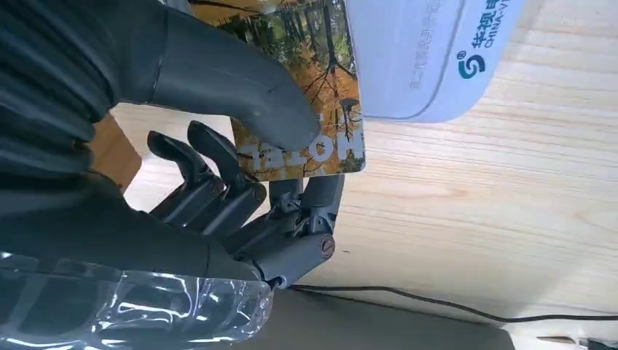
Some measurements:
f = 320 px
pale wooden bench position in the image: (474, 204)
lens-to-point at (520, 119) distance: 17.9 centimetres.
estimated depth of the white rounded plastic sensor: 13.2 centimetres.
